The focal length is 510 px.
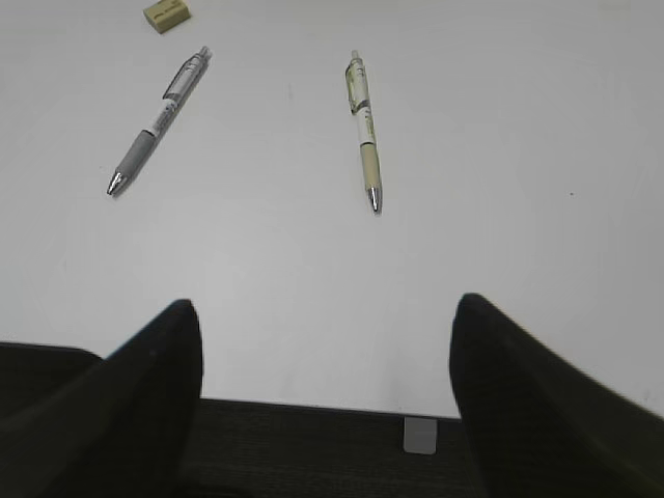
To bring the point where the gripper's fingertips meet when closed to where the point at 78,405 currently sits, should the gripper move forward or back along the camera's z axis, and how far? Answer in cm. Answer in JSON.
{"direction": "back", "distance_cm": 4.5}

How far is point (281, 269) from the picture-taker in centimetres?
33.9

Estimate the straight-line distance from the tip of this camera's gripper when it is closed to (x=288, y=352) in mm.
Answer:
203

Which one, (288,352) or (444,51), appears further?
(444,51)

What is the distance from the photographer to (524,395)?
0.277 ft

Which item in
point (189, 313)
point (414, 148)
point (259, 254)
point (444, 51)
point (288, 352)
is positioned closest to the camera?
point (189, 313)

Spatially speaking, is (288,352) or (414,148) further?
(414,148)

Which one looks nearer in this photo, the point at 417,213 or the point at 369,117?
the point at 417,213

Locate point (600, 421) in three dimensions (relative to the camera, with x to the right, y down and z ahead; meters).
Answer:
(0.037, 0.027, 0.071)

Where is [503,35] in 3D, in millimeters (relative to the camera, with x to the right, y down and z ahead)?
(140, -161, 424)

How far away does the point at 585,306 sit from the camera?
0.328 metres

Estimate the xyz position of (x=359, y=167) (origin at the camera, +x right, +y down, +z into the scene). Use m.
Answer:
(0.019, -0.046, 0.373)

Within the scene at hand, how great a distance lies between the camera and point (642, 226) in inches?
13.86

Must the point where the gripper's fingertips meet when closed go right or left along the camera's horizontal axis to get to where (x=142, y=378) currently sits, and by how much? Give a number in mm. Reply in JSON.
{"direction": "left", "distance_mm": 31}

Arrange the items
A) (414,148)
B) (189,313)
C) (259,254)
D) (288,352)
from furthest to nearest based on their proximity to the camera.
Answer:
(414,148) → (259,254) → (288,352) → (189,313)

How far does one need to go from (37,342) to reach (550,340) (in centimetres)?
31.9

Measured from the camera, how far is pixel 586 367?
1.024ft

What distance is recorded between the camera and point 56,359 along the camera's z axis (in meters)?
0.318

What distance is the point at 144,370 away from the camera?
3.45 inches

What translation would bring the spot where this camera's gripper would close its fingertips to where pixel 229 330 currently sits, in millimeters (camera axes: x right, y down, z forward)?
(-65, 38, 201)

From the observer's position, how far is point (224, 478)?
92.4 cm

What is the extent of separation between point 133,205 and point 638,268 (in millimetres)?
345

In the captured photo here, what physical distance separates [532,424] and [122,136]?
37.1 centimetres

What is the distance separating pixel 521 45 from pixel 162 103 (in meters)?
0.291

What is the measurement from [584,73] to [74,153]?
0.397m

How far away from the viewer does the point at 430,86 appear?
15.86 inches

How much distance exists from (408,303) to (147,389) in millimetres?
254
